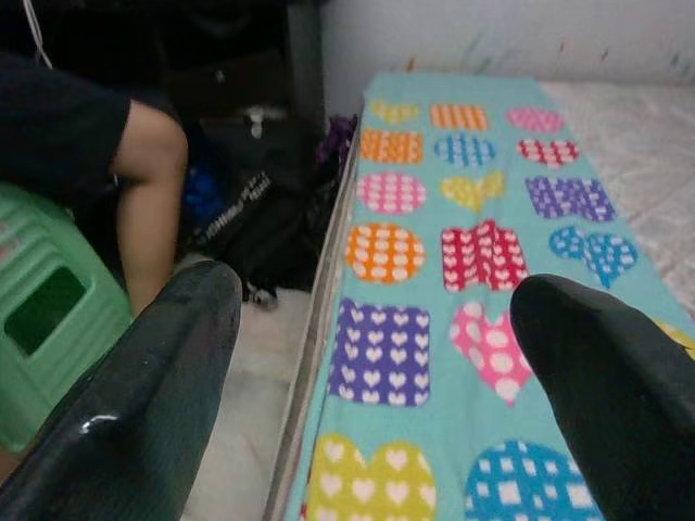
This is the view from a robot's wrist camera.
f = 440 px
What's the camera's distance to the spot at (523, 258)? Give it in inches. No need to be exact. The camera is 25 in from the spot at (523, 258).
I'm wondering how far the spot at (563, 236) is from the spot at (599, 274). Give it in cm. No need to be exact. Best guess: 9 cm.
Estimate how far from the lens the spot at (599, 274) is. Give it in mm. 622 mm.
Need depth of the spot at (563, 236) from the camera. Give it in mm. It's about 689 mm away.
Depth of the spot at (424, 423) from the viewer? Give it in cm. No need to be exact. The depth is 45 cm.
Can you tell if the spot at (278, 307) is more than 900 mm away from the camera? yes
